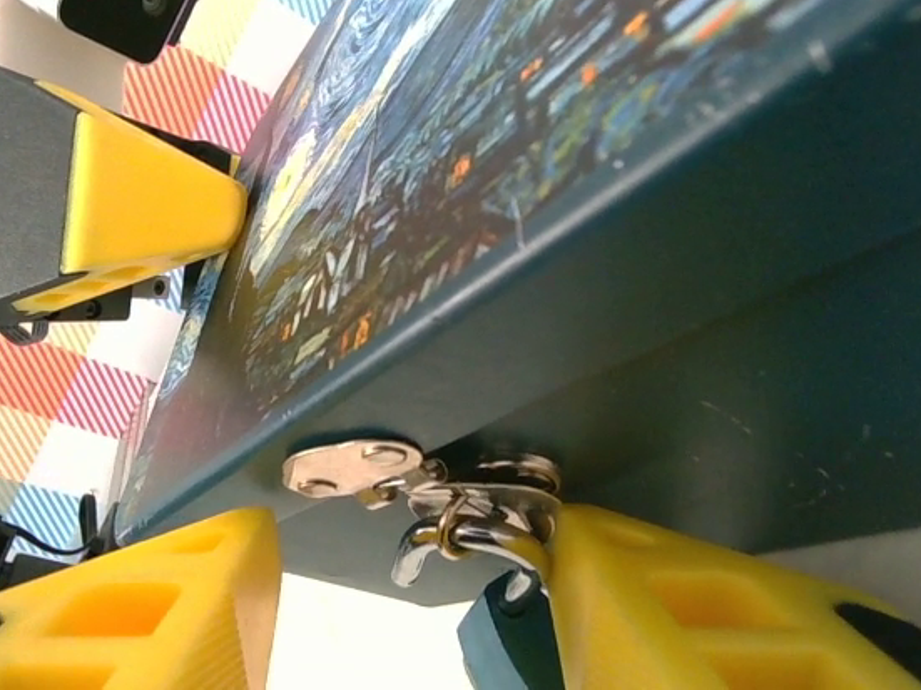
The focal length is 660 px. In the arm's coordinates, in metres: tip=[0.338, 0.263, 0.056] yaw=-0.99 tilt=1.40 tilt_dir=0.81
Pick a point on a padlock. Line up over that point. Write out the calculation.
Padlock: pixel (500, 644)
Going straight down, the gripper lands at: (410, 538)
Offset right in the image ≈ -0.006 m, after correcting for the viewing angle (in raw pixels, the point is right of the landing spot)
Offset up in the image ≈ -0.008 m
Image right, in the arm's axes = (cos(yaw), sin(yaw)) = (cos(-0.99), sin(-0.99)) = (0.549, -0.836)
Image up, in the arm's axes = (-sin(yaw), cos(yaw)) = (0.836, 0.549)
Move = offset right × image right + offset up × image up = -0.006 × (0.549, -0.836) + (-0.008) × (0.836, 0.549) = (-0.010, 0.001) m
Target = tip + move = (0.338, 0.263) + (-0.010, 0.001) = (0.328, 0.264) m
Distance to move = √((-0.010)² + 0.001²) = 0.010 m
Already lined up (within 0.02 m)? 0.010 < 0.02, so yes
